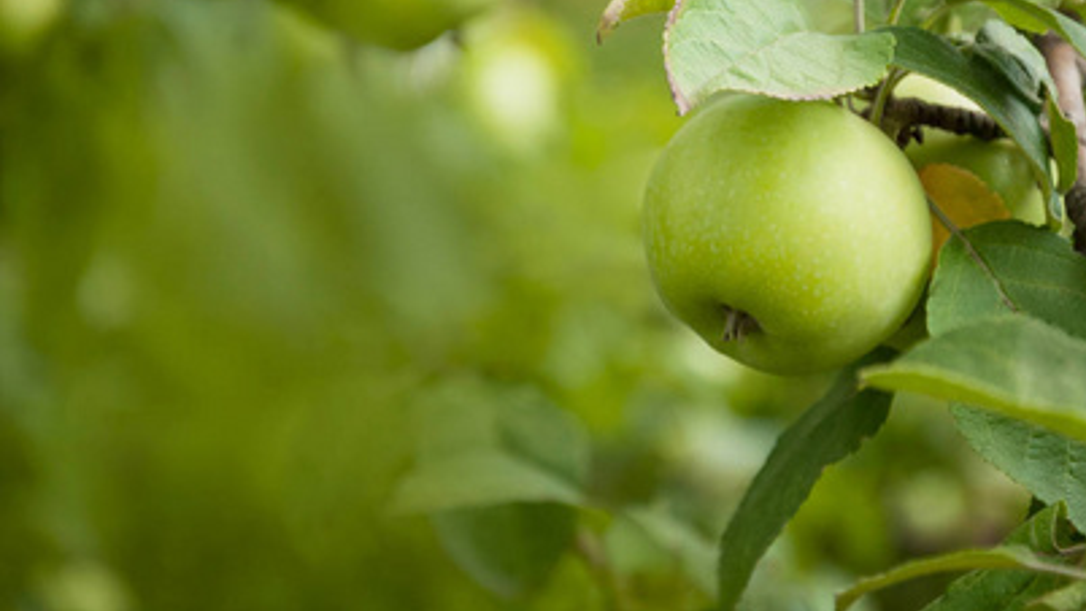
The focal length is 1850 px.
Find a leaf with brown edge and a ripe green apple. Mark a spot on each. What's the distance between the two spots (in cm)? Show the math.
Leaf with brown edge: at (760, 41), depth: about 43.5 cm
Ripe green apple: at (787, 233), depth: about 45.9 cm
Difference across the image: about 4.6 cm
Depth difference = 45.9 - 43.5 = 2.4 cm
Total distance = sqrt(difference across the image^2 + depth difference^2) = sqrt(4.6^2 + 2.4^2) = 5.2 cm
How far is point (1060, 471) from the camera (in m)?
0.453
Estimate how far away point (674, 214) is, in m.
0.468
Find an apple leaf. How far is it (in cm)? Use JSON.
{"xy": [1054, 304], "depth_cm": 46.3}
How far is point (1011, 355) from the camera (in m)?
0.390
